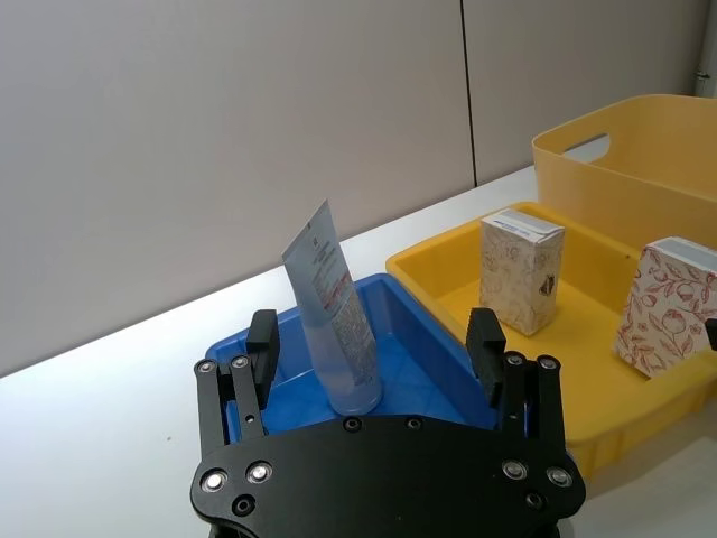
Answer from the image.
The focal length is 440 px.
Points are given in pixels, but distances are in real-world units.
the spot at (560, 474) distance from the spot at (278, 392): 318 mm.
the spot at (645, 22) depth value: 626 mm.
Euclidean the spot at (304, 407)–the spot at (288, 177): 272 mm.
